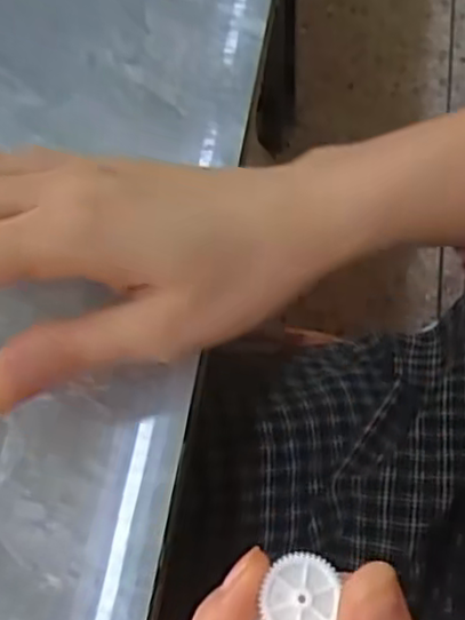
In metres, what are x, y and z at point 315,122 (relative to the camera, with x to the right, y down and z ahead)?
(0.141, -0.316, 1.263)

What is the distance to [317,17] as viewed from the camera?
1349mm

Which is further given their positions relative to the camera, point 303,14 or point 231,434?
point 303,14

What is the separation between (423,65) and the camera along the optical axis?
4.283ft

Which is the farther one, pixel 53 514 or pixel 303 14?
pixel 303 14

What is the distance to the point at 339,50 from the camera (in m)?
1.300

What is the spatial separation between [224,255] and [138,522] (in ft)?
0.314

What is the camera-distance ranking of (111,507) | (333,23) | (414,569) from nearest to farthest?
(111,507), (414,569), (333,23)

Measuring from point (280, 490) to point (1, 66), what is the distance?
23.2 cm

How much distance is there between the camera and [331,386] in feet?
1.308

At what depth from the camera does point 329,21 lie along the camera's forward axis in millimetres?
1349

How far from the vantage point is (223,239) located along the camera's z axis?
24.3cm

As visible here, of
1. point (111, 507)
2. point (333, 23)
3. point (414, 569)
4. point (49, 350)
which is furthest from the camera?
point (333, 23)

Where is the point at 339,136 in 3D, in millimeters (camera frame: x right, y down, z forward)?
(182, -293, 1263)

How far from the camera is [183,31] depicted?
1.149 feet

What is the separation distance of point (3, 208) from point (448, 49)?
4.119 ft

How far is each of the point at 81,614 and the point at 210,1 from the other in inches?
10.48

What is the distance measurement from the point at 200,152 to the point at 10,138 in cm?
8.3

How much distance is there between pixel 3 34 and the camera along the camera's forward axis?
356 mm

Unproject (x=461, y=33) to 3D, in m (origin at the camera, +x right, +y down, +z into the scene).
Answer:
(0.423, -0.511, 1.346)

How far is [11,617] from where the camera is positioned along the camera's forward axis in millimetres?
260
